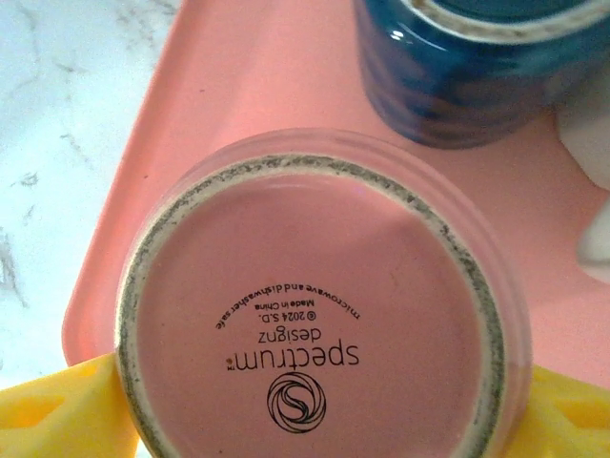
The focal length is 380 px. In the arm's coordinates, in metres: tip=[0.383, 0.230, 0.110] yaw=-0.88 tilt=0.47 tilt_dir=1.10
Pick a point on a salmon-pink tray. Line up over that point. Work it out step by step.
Salmon-pink tray: pixel (251, 67)
Spot straight below the gripper: (307, 377)
Offset right in the image ≈ -0.048 m
Offset up in the image ≈ 0.120 m
Image right, in the arm's axes = (cos(yaw), sin(yaw)) = (cos(-0.88), sin(-0.88)) = (0.637, -0.771)
Image up, in the arm's axes = (-sin(yaw), cos(yaw)) = (0.771, 0.637)
Move = offset right × image right + offset up × image up = -0.048 × (0.637, -0.771) + 0.120 × (0.771, 0.637) = (0.062, 0.113) m
New position = tip + move = (0.383, 0.230) + (0.062, 0.113) = (0.445, 0.343) m
Length of the move = √(0.062² + 0.113²) = 0.129 m
Lined up before moving (within 0.02 m)? 0.129 ≥ 0.02, so no
